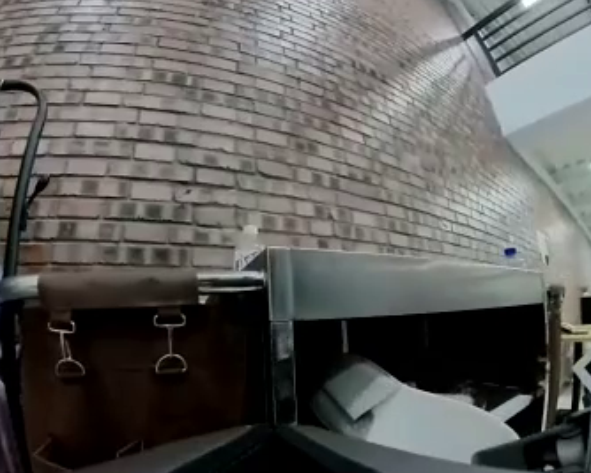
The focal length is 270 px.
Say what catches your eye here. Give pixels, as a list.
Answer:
- held slipper (414,418)

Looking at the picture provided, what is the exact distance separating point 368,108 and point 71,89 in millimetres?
1168

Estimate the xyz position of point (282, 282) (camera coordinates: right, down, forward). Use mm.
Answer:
(-13, 46, 267)

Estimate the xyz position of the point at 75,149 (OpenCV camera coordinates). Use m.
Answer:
(-0.597, -0.273, 0.612)

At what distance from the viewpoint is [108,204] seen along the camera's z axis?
24.35 inches

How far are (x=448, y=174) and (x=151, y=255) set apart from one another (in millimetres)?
1518

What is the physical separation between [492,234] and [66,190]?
2124mm

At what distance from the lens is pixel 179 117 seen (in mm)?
780

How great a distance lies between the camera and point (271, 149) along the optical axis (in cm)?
89.9

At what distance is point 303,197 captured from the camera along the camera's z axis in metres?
0.901

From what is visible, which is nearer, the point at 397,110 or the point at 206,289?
the point at 206,289

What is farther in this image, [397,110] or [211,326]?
[397,110]

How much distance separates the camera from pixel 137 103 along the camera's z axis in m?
0.730

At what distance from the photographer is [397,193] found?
1.146m

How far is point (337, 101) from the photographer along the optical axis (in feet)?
3.723

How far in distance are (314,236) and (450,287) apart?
0.529 meters

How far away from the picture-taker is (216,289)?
255 millimetres

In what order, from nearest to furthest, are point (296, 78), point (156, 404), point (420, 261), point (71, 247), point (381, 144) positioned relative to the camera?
1. point (156, 404)
2. point (420, 261)
3. point (71, 247)
4. point (296, 78)
5. point (381, 144)
